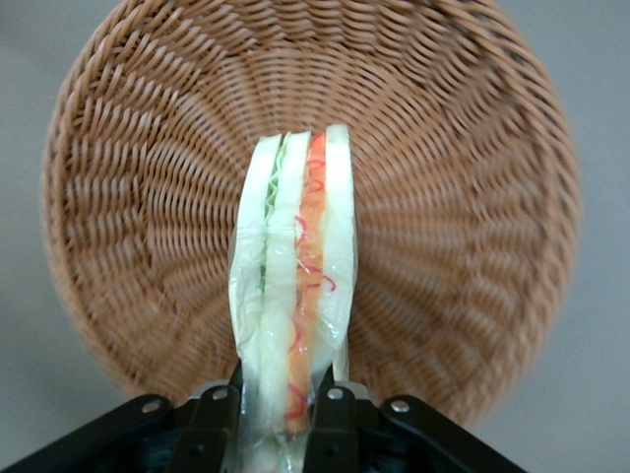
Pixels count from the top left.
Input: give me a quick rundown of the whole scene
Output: A black gripper is holding a clear-wrapped white-bread sandwich with green and orange-red fillings. Below it is a round brown woven basket with nothing else visible inside. The basket sits on a plain grey surface.
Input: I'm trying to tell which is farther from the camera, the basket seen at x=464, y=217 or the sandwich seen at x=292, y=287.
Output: the basket
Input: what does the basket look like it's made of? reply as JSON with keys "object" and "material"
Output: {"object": "basket", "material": "woven wicker"}
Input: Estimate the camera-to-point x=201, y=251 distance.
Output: 10.1 inches
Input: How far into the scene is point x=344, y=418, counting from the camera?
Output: 4.1 inches
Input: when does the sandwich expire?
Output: I can't tell the sandwich's expiry date from this photo.
